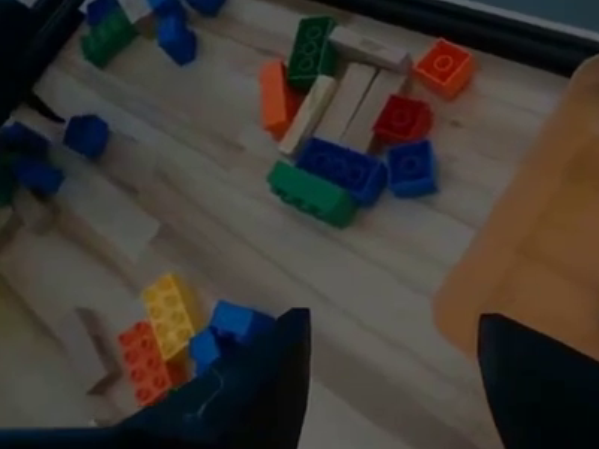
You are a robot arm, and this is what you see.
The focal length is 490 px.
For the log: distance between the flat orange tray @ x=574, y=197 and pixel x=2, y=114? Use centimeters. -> They're about 62.0 cm apart.
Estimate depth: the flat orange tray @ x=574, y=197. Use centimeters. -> Somewhere near 29.8 cm.
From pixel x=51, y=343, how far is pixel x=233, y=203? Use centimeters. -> Straight line: 20.8 cm.
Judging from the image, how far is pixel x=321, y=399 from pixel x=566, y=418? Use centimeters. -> Roughly 27.5 cm in a straight line.
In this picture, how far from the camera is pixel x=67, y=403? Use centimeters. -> I'd estimate 41.9 cm.
